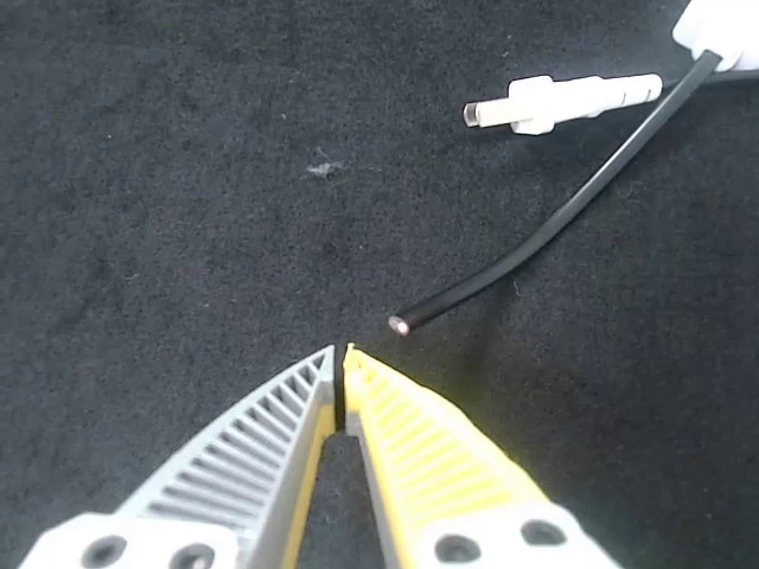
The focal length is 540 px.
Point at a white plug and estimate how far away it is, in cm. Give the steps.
Pixel: (539, 103)
Edges: (464, 117), (661, 85)
Apparent span = √((661 - 464)² + (117 - 85)²) = 200 px
Real span ≈ 5.5 cm
Distance = focal length × real span / apparent span = 540 × 5.5 / 200 = 14.8 cm
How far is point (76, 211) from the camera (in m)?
0.166
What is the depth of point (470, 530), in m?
0.071
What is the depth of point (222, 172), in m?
0.165
